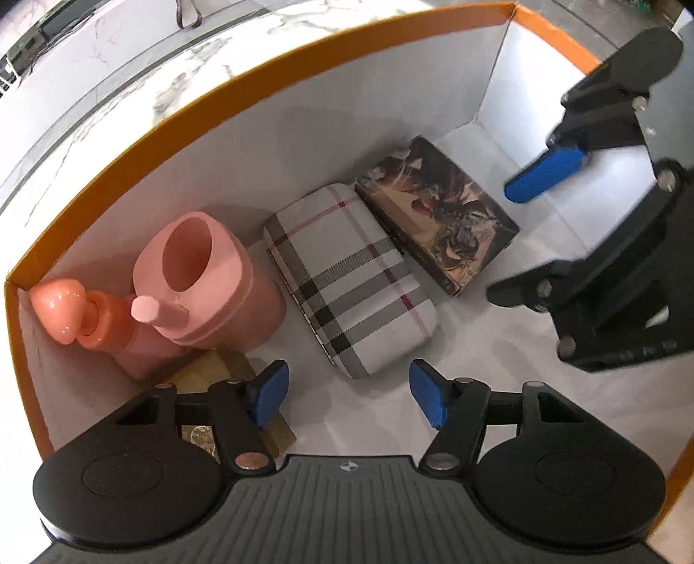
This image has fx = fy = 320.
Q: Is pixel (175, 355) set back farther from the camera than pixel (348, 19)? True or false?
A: False.
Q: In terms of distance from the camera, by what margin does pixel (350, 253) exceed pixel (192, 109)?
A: About 0.069 meters further away.
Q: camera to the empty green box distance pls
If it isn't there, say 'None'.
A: None
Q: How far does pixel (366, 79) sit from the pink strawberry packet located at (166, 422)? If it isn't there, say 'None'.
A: None
